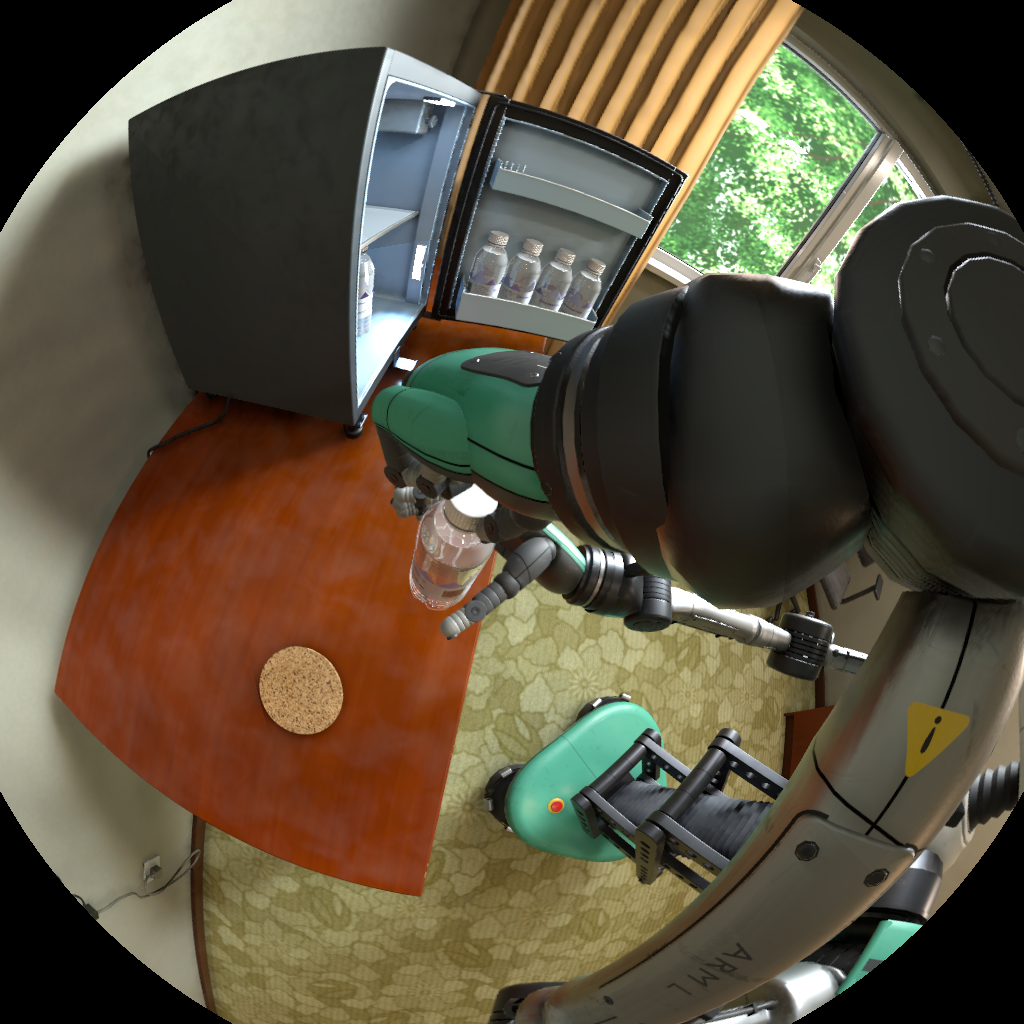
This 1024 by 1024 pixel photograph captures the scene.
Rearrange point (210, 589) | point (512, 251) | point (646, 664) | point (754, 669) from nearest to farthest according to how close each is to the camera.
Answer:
point (210, 589), point (512, 251), point (646, 664), point (754, 669)

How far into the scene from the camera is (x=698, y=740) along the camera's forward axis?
113.4cm

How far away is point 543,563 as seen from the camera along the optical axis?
281 mm

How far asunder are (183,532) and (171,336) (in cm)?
28.7

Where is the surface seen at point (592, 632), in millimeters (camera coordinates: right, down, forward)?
(305, 456, 1254)

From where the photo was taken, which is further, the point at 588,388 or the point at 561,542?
the point at 561,542

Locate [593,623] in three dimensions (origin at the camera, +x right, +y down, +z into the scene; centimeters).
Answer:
(31.1, 42.6, 127.3)

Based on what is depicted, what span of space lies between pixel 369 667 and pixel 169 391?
589mm

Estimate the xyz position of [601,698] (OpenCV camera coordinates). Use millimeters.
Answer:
(293, 610, 1014)

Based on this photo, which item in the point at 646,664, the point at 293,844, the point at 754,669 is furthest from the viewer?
the point at 754,669

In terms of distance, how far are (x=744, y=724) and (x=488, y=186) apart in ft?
6.922

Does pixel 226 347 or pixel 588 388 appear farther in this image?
pixel 226 347

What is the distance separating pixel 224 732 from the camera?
24.3cm

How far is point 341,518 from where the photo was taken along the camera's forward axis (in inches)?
16.22

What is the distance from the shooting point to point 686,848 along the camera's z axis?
1.052 feet

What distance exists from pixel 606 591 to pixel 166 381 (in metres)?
0.743

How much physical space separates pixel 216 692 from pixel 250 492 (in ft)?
0.861

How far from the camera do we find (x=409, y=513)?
1.032 feet

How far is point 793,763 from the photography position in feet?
3.487

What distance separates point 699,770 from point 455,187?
5.678 ft

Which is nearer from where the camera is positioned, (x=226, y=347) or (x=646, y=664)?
(x=226, y=347)

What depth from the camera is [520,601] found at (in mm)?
1234

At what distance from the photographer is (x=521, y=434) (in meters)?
0.084
